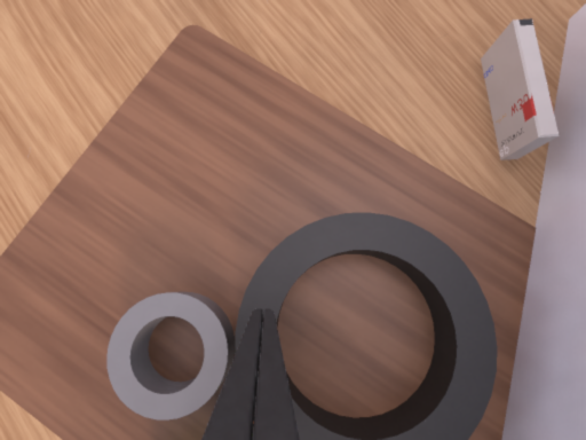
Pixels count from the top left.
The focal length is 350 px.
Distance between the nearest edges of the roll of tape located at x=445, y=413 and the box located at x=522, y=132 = 6.3 cm
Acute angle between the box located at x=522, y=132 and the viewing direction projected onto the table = 2°
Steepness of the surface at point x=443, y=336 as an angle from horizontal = 90°
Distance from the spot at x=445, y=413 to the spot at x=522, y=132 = 13.1 cm
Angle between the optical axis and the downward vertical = 10°
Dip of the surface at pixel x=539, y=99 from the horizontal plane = 1°
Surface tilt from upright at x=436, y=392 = 0°
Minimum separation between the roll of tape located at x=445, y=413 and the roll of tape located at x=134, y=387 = 0.4 cm
